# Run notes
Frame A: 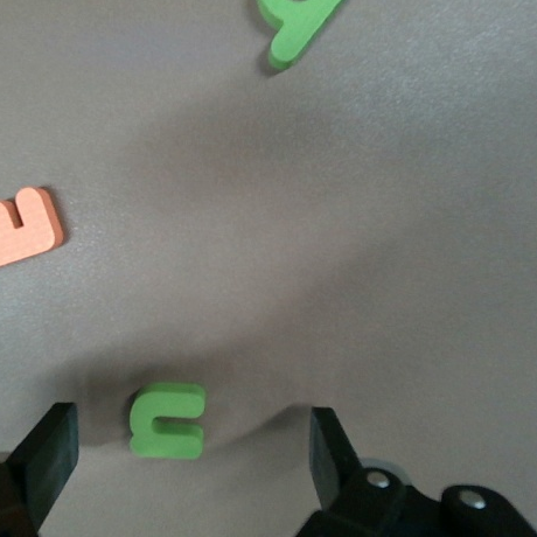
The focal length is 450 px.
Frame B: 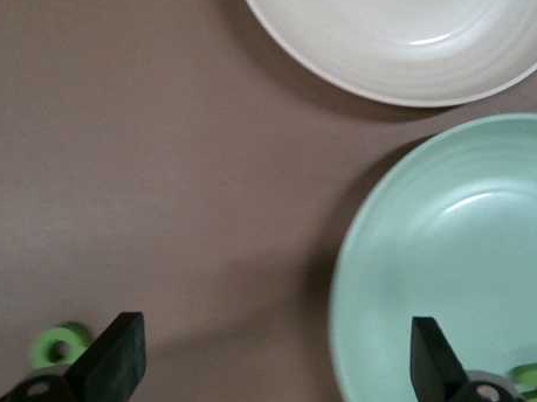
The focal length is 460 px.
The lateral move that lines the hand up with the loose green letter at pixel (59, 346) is 11 cm to the left.
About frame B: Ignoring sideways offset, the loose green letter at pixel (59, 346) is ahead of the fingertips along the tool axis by 5 cm.
